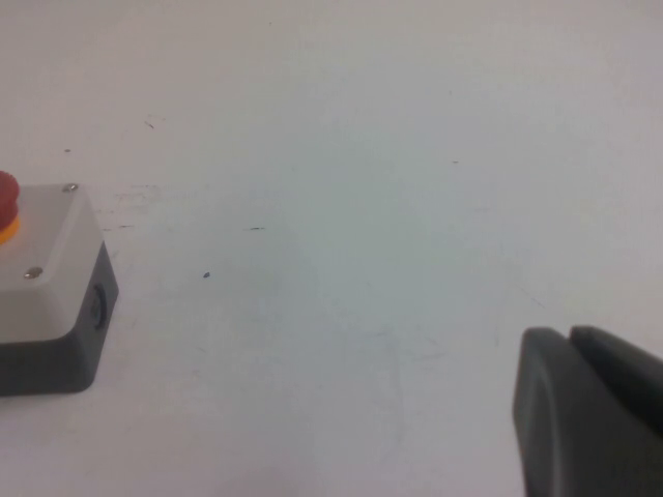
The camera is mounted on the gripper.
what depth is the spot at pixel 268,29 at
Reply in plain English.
Along the camera's viewing axis, the spot at pixel 268,29 is 611 mm out.

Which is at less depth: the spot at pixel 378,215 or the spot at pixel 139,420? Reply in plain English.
Between the spot at pixel 378,215 and the spot at pixel 139,420, the lens is nearest to the spot at pixel 139,420.

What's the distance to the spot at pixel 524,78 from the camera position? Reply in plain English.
From the viewpoint of this photo, the spot at pixel 524,78 is 511 mm away.

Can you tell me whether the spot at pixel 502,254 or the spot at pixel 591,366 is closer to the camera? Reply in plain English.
Between the spot at pixel 502,254 and the spot at pixel 591,366, the lens is nearest to the spot at pixel 591,366.

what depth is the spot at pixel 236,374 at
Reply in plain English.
The camera is separated from the spot at pixel 236,374 by 287 mm.

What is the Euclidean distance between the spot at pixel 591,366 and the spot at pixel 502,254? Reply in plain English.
Straight-line distance, the spot at pixel 591,366 to the spot at pixel 502,254: 265 mm.

